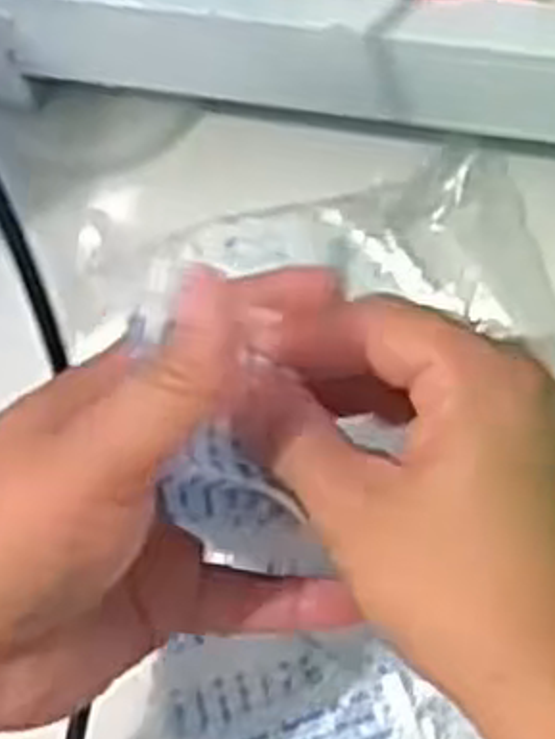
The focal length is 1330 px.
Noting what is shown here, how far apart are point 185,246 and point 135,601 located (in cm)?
19.4

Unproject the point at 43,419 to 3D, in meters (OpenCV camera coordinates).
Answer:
(-0.058, 0.013, 0.343)

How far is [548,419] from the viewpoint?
1.120ft

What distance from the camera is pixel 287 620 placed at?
39.4 cm

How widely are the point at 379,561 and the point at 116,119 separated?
0.317m

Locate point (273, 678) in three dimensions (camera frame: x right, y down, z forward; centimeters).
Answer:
(-0.2, 10.9, 46.5)

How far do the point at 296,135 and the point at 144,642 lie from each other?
274 mm

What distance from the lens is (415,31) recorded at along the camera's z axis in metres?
0.499

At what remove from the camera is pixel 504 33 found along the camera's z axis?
49.9cm

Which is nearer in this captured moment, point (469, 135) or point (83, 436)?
point (83, 436)

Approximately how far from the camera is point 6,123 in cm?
59.3

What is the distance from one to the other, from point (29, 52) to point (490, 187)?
0.194m

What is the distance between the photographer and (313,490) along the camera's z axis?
35.4cm

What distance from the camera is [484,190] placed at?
1.798 ft

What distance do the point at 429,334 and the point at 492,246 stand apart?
18.5cm

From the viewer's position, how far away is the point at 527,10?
495 mm

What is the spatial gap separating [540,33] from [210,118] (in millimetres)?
162

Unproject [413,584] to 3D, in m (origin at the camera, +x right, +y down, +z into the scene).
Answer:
(0.035, 0.055, 0.336)

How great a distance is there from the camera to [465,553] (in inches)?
12.99
